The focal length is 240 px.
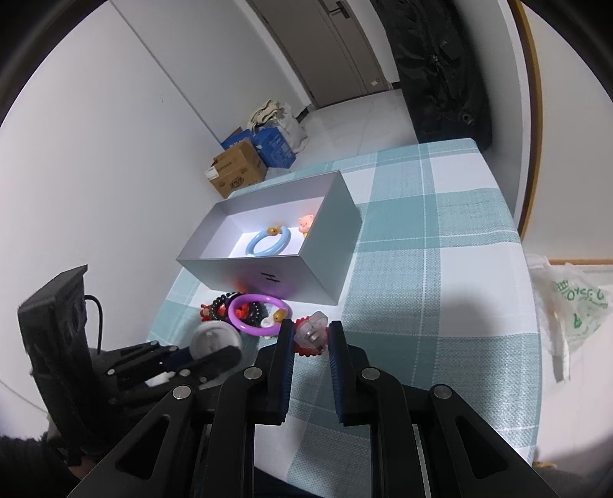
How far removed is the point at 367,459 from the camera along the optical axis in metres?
0.10

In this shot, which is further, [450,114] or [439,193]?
[450,114]

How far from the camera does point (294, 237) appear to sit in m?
0.26

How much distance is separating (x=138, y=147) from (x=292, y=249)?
3.726ft

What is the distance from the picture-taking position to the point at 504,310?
117 millimetres

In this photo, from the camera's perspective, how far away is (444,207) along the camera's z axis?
192mm

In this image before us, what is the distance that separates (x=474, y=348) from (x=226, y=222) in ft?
1.01

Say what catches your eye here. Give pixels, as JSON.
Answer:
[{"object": "clear faceted charm", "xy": [312, 332]}, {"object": "blue ring", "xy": [266, 241]}]

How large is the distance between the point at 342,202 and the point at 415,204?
0.258 ft

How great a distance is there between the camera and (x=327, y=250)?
173 mm

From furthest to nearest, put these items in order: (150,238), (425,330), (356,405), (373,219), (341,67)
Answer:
(341,67), (150,238), (373,219), (425,330), (356,405)

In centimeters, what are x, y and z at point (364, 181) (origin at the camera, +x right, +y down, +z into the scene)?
(6.5, -10.5, 27.6)

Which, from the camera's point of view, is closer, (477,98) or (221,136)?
(477,98)

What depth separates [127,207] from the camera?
810mm

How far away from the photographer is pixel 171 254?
3.395 feet

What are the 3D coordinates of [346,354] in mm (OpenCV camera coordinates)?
(14, 36, 91)

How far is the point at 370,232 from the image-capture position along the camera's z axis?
8.61 inches

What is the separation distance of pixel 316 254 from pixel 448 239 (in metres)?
0.11
